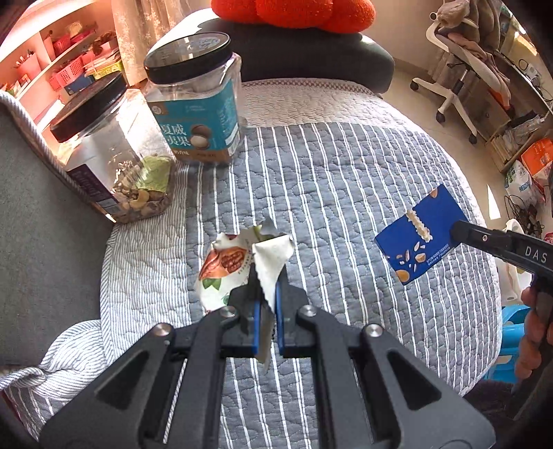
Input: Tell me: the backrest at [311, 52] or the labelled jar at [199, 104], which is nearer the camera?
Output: labelled jar
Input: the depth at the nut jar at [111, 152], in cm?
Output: 18.1
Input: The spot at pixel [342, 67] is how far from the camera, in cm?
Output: 35.0
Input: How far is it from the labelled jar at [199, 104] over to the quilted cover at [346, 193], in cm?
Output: 20.7
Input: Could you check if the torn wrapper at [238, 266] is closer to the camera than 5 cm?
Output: No.
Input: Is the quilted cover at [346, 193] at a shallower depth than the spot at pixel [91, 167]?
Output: No.
